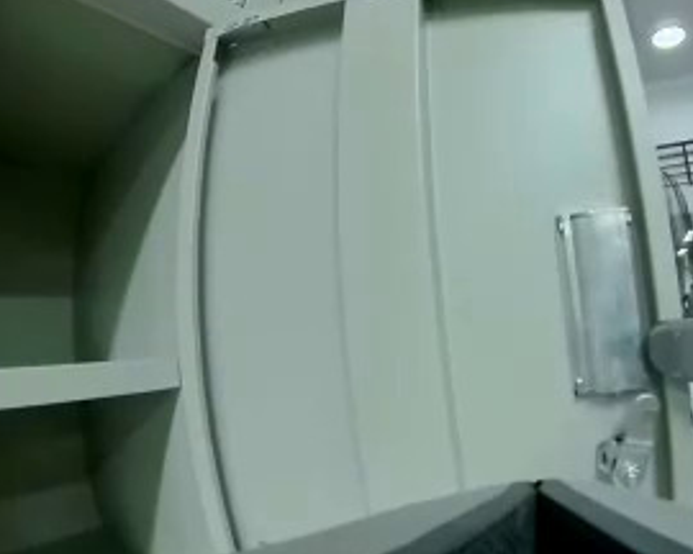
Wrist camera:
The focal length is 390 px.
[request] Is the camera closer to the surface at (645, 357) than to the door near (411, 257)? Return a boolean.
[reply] True
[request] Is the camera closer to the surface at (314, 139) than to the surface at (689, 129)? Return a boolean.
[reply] True
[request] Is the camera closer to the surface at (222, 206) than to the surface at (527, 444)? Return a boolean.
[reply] False
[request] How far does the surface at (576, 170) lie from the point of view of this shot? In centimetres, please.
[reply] 15
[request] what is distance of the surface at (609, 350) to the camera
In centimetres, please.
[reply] 13
